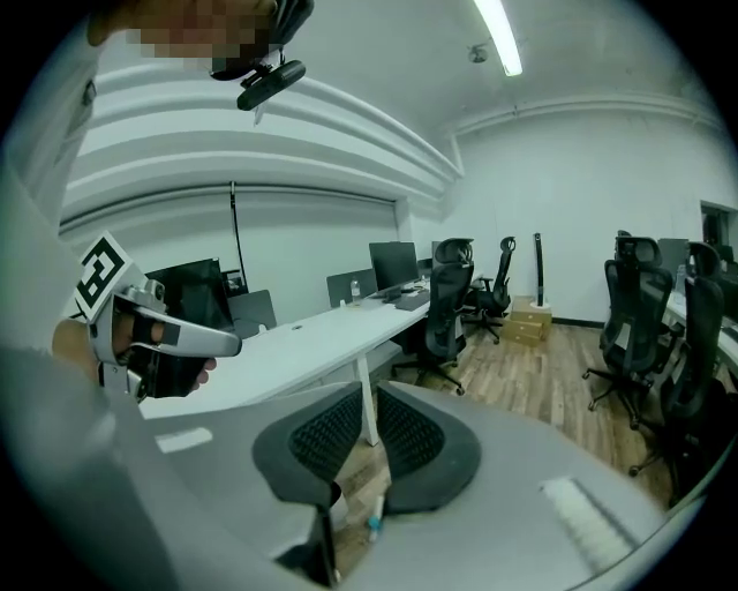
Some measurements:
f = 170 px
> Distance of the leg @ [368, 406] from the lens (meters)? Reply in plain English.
The distance from the camera to the leg @ [368, 406] is 0.816m.
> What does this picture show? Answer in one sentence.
It is a fisheye view of an office with white desks, monitors and black chairs, with a hand holding a gripper device on the left.
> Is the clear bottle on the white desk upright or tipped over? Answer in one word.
Upright
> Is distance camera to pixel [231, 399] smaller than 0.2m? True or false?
false
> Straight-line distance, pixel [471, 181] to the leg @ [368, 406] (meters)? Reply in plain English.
A straight line from pixel [471, 181] to the leg @ [368, 406] would be 2.995m long.
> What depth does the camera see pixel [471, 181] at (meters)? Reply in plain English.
The distance from the camera to pixel [471, 181] is 2.073m.
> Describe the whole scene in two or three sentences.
A wide, distorted view shows a room with pale walls, a wood-look floor and a bright tube light on the ceiling. Long white desks with dark monitors are lined with black mesh office chairs, and some brown boxes sit by the far wall. At the left, a person's hand holds a grey device with a black-and-white square marker on it, and two black textured gripper fingers are in the foreground.
